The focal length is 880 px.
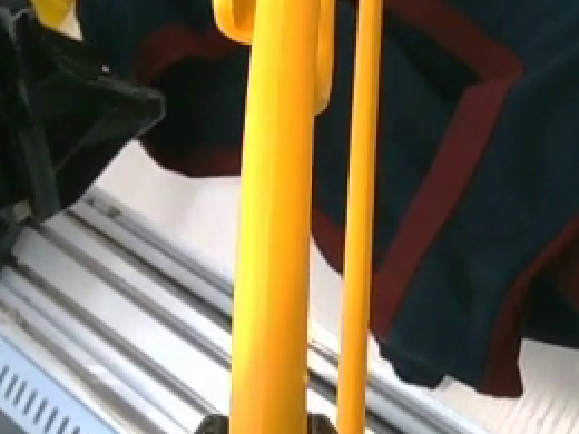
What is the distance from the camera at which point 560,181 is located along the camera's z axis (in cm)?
34.3

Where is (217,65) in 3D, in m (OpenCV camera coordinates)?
(-0.035, -0.073, 0.437)

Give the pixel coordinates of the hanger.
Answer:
(277, 205)

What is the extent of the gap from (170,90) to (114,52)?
3.4 centimetres

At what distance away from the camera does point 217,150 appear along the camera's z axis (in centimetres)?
44.6

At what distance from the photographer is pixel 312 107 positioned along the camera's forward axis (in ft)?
0.423

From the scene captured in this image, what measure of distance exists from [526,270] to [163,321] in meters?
0.251

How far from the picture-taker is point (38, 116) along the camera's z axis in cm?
34.0

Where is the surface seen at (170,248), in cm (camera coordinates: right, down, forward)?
(-7.2, 1.9, 52.8)

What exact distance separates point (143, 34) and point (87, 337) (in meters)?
0.215

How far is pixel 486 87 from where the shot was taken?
0.356m

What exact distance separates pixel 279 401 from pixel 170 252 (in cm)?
42.3

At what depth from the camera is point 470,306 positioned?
337mm

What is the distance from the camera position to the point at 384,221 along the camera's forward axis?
365 mm

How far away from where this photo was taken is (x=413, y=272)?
0.352 m
